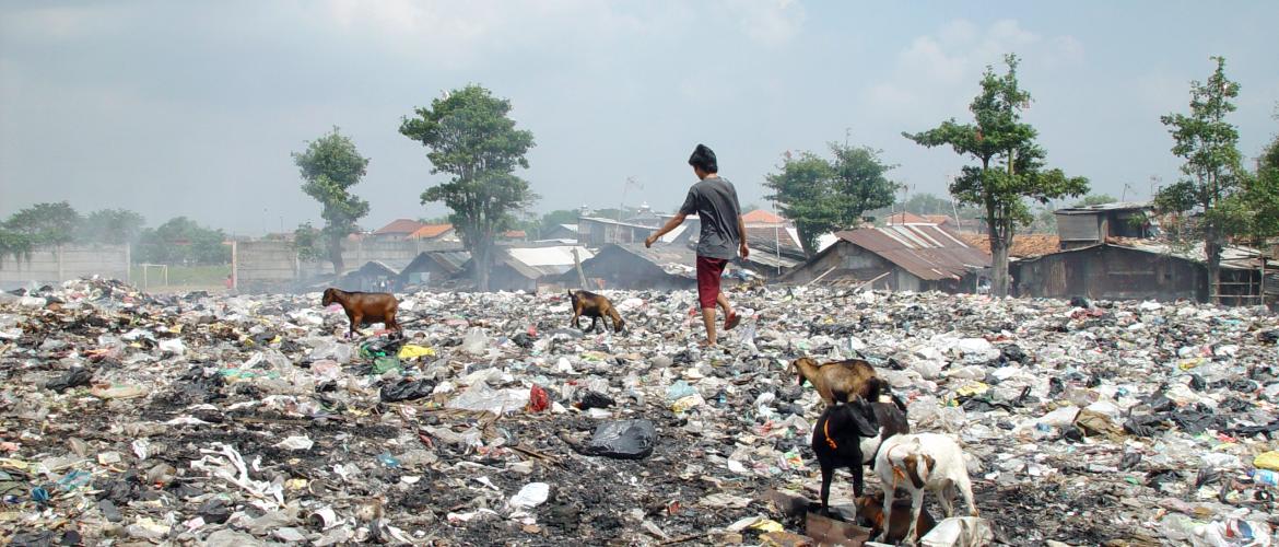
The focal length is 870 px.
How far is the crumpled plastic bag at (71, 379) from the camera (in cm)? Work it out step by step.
Endpoints: (44, 385), (92, 372)
Real size: about 28.8 cm
Size in the image = sqrt((92 - 44)^2 + (385 - 372)^2) = 50 px
Depth = focal length * real size / size in the image = 870 * 28.8 / 50 = 501.1 cm
